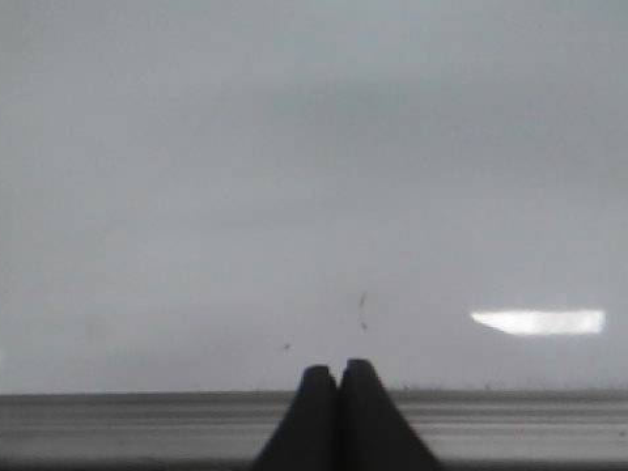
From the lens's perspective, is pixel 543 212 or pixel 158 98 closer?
pixel 543 212

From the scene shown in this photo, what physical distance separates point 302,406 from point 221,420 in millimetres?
92

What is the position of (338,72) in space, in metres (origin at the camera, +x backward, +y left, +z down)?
(-0.180, -0.007, -0.046)

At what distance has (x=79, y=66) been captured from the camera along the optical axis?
0.194 meters

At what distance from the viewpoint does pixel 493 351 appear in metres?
0.169

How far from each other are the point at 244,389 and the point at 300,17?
106 millimetres

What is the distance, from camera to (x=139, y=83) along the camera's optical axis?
0.627ft

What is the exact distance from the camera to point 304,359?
0.179 m

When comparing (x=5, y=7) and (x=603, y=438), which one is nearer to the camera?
(x=603, y=438)

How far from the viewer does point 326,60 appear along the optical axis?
181 mm

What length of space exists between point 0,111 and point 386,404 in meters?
0.159

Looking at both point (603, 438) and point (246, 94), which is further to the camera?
point (246, 94)

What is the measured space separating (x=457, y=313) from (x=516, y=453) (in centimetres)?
3.8

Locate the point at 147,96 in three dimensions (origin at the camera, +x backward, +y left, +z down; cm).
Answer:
(-19.1, 4.9, -4.1)

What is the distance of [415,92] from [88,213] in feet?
0.333

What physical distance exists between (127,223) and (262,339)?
0.172 feet

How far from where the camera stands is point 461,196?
0.568ft

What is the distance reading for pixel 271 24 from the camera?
18.5 cm

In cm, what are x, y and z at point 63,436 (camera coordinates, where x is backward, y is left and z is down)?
(-18.7, 7.1, 5.7)

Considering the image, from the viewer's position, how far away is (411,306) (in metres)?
0.174

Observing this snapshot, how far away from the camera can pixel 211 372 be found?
0.183m
